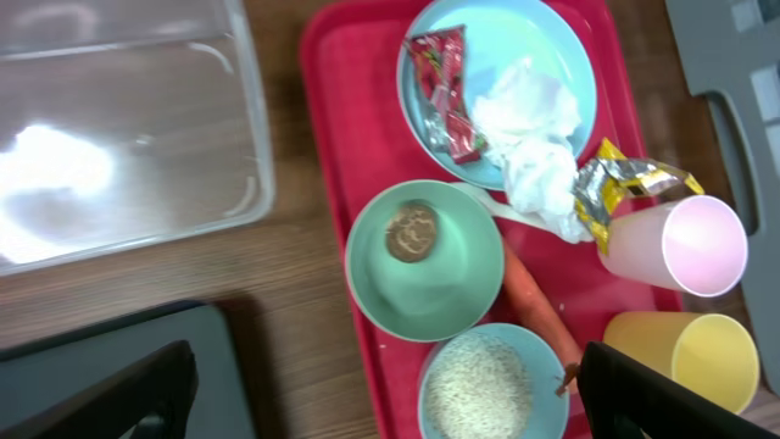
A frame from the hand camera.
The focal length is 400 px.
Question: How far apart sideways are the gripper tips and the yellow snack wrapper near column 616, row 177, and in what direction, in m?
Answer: 0.191 m right

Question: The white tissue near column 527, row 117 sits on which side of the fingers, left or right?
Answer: right

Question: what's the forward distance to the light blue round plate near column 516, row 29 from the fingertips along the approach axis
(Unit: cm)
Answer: 33.6 cm

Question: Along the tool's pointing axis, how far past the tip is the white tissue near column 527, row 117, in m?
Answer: 0.246 m

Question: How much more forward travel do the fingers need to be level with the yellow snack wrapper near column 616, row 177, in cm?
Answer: 24.5 cm

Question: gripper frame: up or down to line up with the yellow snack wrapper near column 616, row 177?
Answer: down

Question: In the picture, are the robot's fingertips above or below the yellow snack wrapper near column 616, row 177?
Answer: below

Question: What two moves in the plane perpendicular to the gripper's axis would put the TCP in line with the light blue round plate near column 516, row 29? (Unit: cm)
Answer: 11.7 cm right and 7.1 cm up

